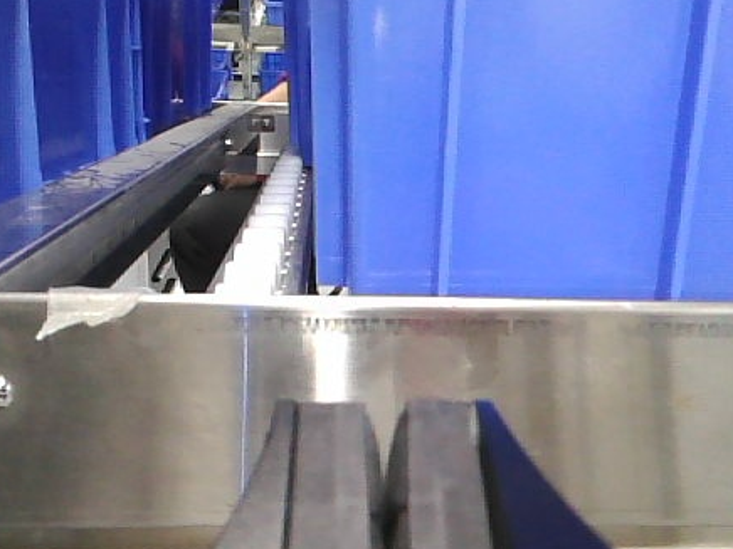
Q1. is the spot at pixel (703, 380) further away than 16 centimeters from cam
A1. Yes

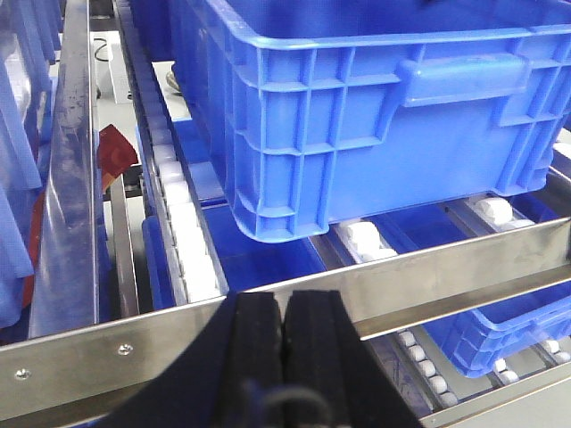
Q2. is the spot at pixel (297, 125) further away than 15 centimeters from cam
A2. Yes

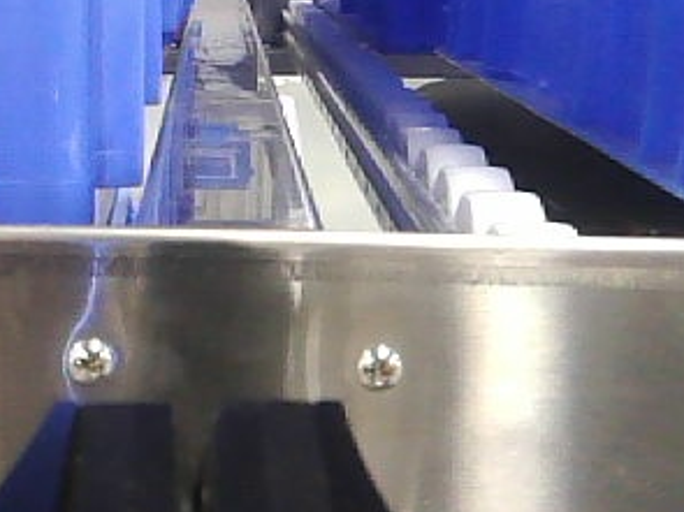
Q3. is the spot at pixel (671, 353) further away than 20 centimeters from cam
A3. Yes

